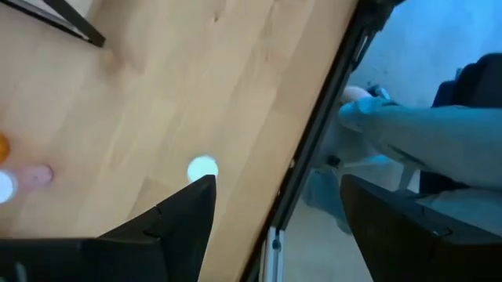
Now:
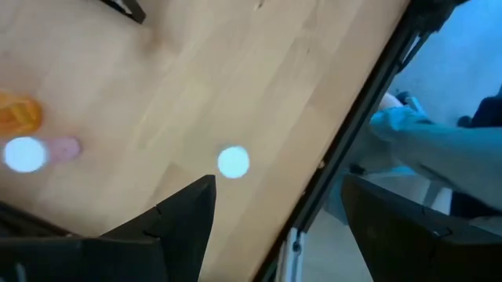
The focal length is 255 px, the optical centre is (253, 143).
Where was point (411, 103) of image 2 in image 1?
[380, 94]
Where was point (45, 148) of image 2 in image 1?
[13, 178]
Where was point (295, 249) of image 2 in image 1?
[275, 247]
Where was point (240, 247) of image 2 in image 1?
[222, 251]
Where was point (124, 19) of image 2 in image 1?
[84, 44]
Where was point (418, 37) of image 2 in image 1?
[367, 36]
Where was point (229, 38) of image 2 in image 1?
[189, 53]
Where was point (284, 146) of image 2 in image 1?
[254, 150]
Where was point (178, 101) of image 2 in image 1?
[146, 118]
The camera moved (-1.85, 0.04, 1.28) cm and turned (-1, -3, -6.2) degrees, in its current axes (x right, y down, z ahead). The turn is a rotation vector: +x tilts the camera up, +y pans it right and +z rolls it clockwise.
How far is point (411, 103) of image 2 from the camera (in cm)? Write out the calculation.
Same point in image 1: (380, 94)
Lens distortion: small
With the camera's turn undone = (380, 94) rotated by (1, 3, 6.2) degrees = (403, 103)
Shift in x = 403 - 411 = -8 px, too small to triangulate
Estimated depth ~ 115.7 cm
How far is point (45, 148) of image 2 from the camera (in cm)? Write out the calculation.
Same point in image 1: (13, 178)
Lens distortion: small
With the camera's turn undone = (13, 178) rotated by (1, 3, 6.2) degrees = (35, 148)
Shift in x = 35 - 45 = -10 px
Pixels from centre = 35 - 253 = -218 px
Depth = (focal length * move right - pixels from centre * move ahead) / shift = (255 * (-1.85) - (-218) * 1.28) / (-10) = (-471.75 - (-279.04)) / (-10) = -192.71 / (-10) = 19.3 cm
